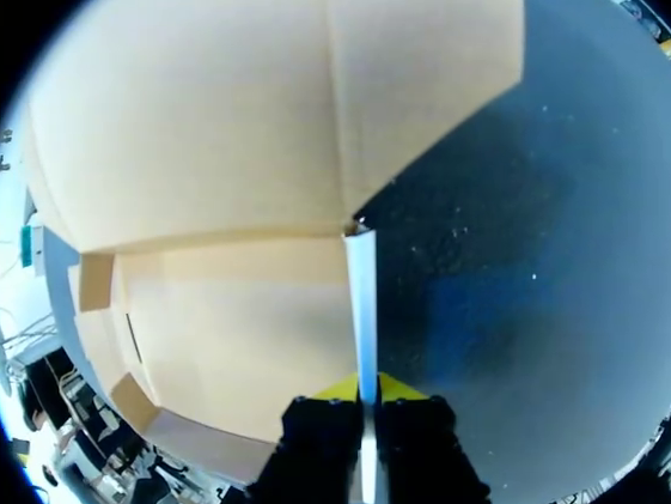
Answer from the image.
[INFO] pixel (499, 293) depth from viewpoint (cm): 10
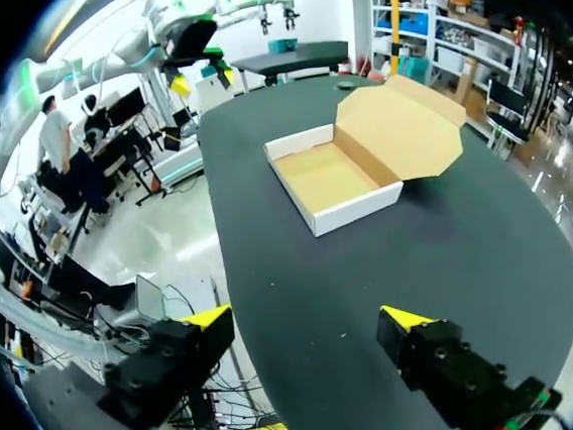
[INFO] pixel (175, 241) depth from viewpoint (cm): 133
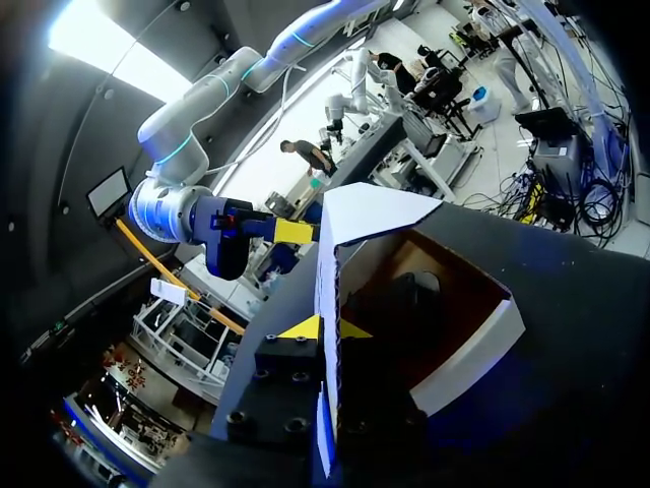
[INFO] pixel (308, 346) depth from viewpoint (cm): 8
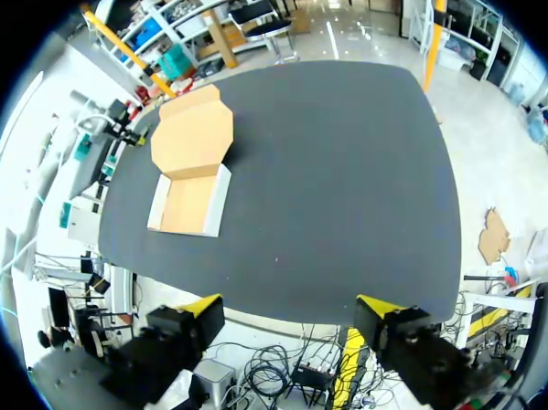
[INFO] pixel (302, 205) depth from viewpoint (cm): 33
